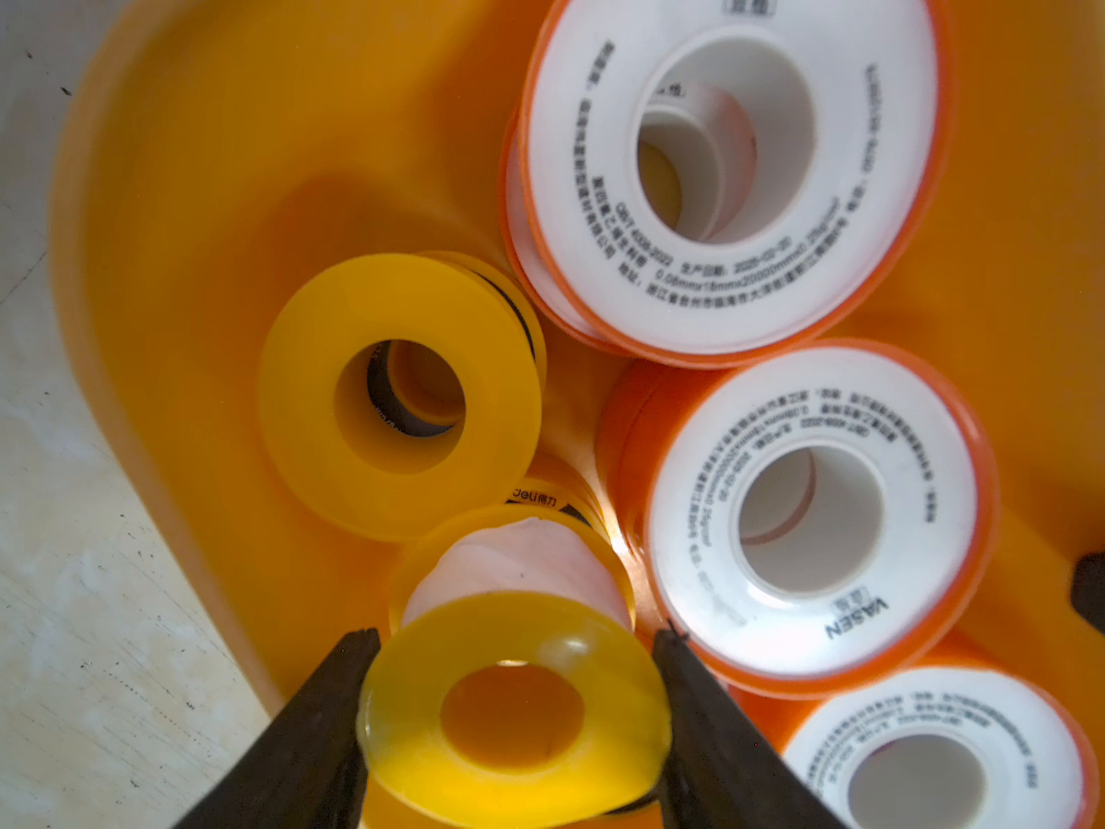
Query: Could you tell me whether the yellow sealing tape spool at [382, 481] would fit into a gap 5 inches wide? (Y/N)
Result: Y
Query: Depth to the yellow sealing tape spool at [382, 481], please.
Result: roughly 3.8 inches
